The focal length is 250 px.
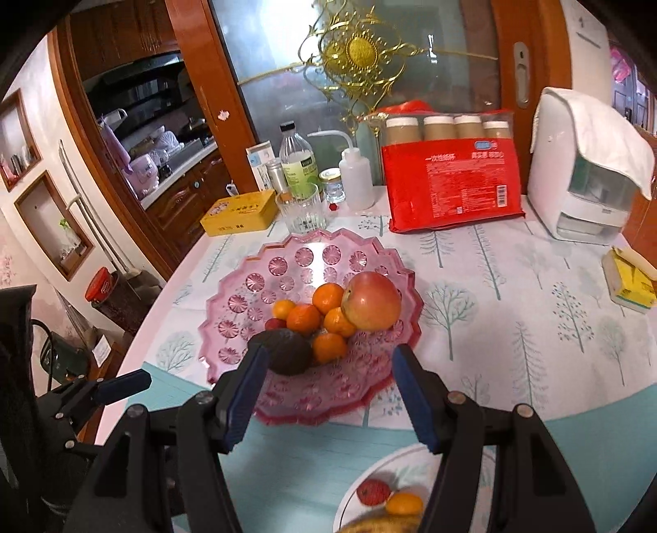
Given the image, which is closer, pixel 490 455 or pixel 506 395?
pixel 490 455

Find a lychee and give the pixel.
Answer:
[373,492]

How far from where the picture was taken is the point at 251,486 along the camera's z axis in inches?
8.39

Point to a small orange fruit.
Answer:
[405, 503]

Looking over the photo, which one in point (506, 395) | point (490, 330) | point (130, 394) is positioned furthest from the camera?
point (490, 330)

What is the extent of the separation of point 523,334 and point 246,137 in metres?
0.712

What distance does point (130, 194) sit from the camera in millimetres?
842

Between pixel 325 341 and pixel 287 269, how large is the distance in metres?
0.145

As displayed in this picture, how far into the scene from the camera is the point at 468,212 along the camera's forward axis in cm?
38.3

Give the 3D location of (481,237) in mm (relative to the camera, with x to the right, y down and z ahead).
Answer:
(278, -83, 392)

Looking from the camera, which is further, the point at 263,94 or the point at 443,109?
the point at 263,94

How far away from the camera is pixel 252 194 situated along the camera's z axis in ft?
1.885

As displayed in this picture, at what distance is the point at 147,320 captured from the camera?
432mm

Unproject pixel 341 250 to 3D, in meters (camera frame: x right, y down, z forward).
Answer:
(0.017, -0.048, 0.368)

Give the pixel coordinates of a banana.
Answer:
(382, 525)

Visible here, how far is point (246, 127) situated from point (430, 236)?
0.509m

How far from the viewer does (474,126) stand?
32.2 cm

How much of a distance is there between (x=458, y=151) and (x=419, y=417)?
0.412m

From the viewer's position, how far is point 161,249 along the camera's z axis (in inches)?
42.34

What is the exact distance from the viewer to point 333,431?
0.249 metres
